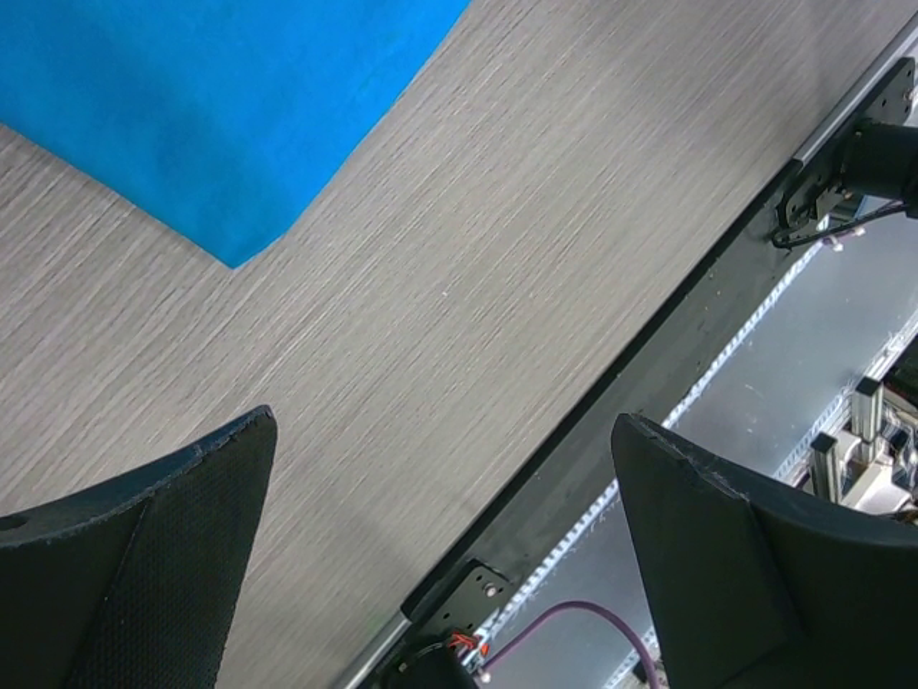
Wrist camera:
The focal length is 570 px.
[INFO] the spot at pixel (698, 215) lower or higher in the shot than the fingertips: higher
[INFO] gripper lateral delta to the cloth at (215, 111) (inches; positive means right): -3.7
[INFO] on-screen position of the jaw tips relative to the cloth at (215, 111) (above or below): below
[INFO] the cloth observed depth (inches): 8.8
